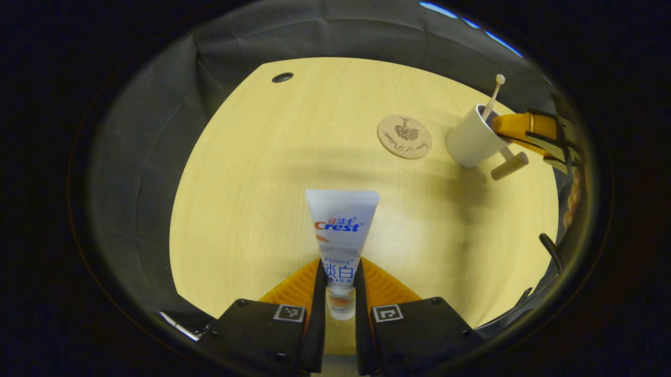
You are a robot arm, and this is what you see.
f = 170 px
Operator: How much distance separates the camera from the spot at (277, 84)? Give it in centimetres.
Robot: Looks like 27.1 cm.
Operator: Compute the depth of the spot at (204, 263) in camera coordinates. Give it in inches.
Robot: Estimated at 7.5 in.
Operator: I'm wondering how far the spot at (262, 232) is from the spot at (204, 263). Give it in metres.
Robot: The distance is about 0.141 m.
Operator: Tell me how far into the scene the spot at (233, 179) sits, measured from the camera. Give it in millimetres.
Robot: Close to 225 mm.
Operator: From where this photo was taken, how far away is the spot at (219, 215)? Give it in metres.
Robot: It's roughly 0.212 m from the lens.
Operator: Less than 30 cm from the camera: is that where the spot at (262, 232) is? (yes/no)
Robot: Yes
